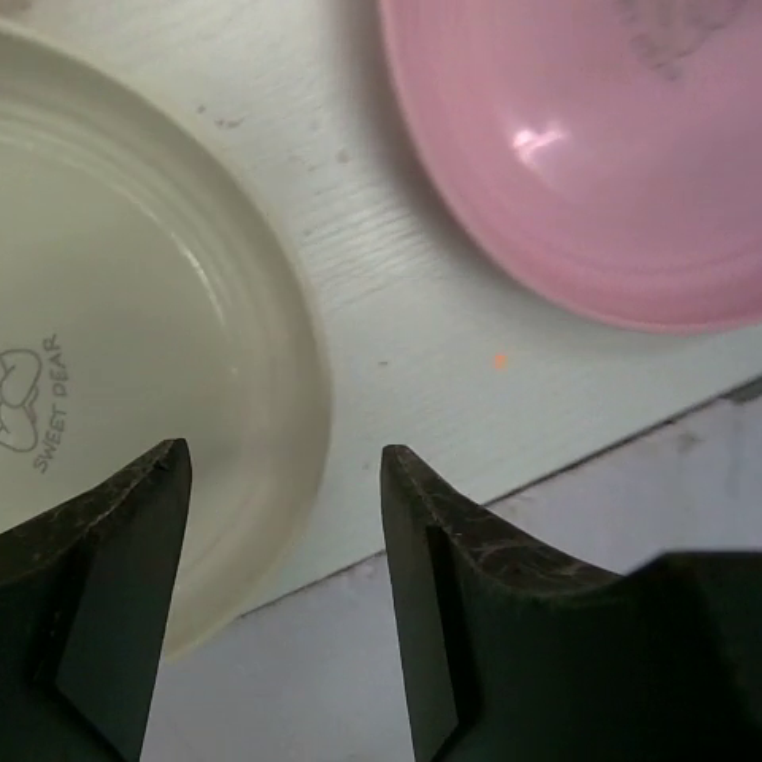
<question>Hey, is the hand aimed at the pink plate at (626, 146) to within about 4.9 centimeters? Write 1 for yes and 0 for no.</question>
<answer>0</answer>
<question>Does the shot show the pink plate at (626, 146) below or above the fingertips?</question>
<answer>The pink plate at (626, 146) appears above the fingertips in the shot.</answer>
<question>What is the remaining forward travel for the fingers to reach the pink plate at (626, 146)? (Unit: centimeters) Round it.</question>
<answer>I'd say 10 centimeters.</answer>
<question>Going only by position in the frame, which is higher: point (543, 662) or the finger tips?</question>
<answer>In the frame, the finger tips appear higher than point (543, 662).</answer>
